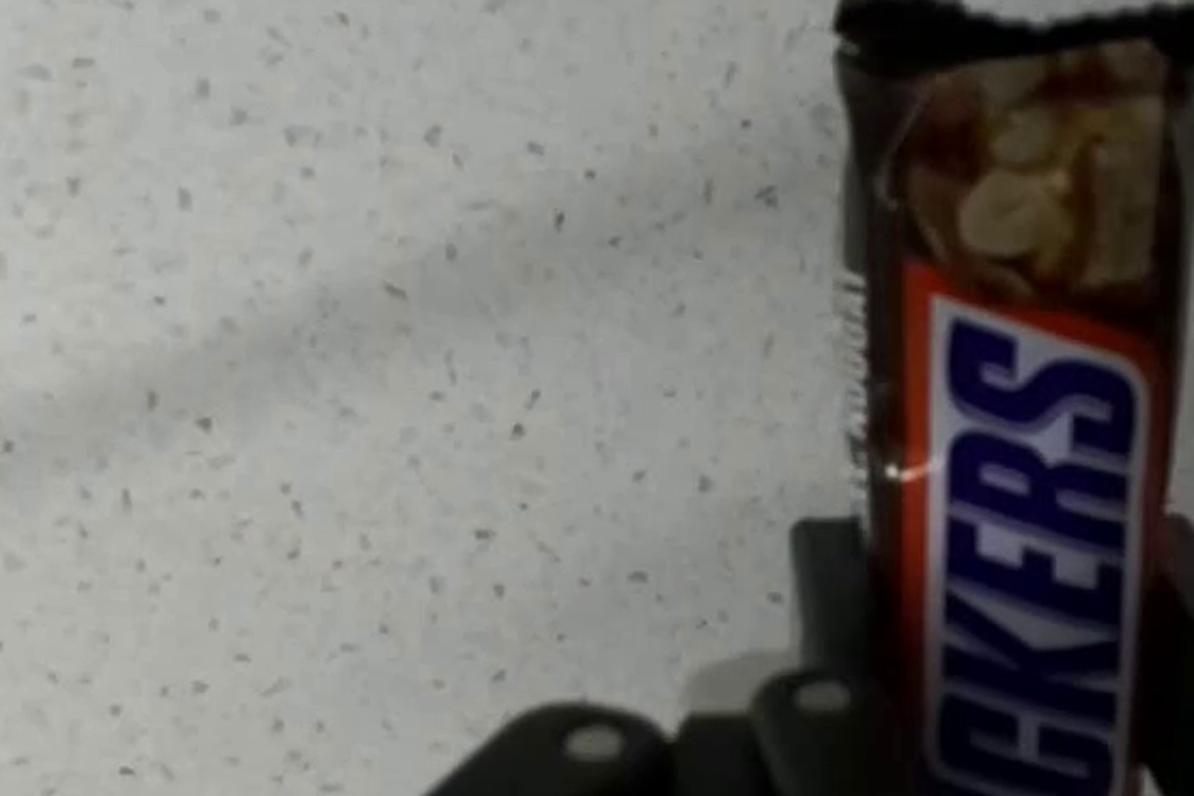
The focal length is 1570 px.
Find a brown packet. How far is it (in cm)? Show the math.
Position in the image: (1025, 121)
Edge pixels: (851, 450), (1164, 481)
Span in pixels = sqrt((1164 - 851)**2 + (481 - 450)**2) = 315 px
True span ~ 2.8 cm
Distance from the camera = focal length * true span / span in pixels = 1570 * 2.8 / 315 = 14.0 cm
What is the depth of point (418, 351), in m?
0.258
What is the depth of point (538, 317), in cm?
25.7
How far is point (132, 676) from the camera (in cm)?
27.6
